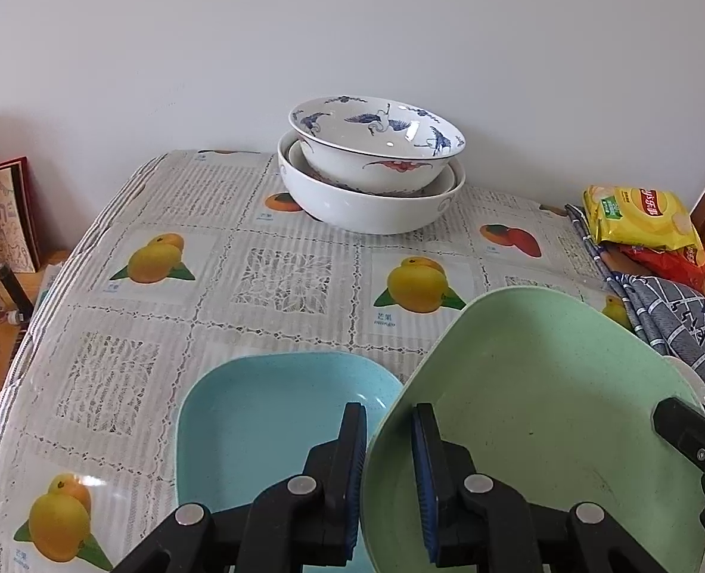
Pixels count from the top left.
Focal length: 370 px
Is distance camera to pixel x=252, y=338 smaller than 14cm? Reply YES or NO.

NO

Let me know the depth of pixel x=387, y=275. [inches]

around 12.9in

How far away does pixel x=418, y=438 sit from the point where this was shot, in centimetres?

around 9.7cm

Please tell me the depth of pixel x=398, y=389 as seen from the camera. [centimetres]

around 21.9cm

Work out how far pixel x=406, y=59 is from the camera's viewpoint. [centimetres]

around 39.7cm

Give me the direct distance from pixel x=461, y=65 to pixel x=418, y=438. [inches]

around 18.2in

